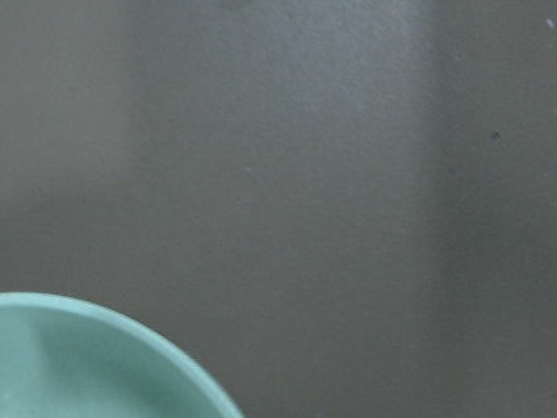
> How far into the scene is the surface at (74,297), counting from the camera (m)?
Close to 0.211 m.
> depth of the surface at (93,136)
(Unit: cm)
Around 21.7 cm.
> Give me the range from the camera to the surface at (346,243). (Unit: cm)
Somewhere near 21.2 cm.
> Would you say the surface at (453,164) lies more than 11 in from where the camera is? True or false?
False
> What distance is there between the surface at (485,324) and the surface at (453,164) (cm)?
About 5.5 cm.
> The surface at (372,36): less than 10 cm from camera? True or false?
False
